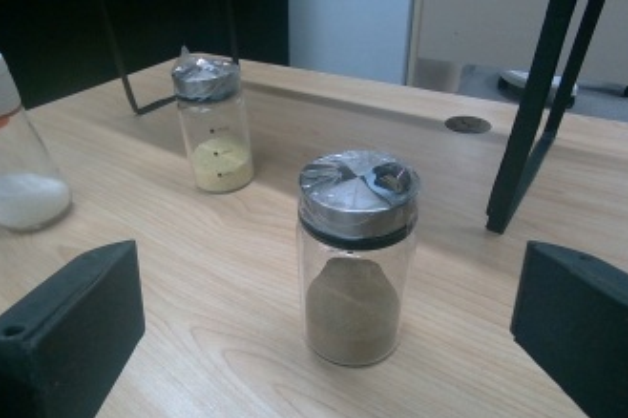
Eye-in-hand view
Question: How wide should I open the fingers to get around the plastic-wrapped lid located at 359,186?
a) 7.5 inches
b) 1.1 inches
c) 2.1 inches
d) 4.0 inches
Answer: c

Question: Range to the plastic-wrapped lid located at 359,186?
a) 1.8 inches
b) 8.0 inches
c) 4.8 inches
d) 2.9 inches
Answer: b

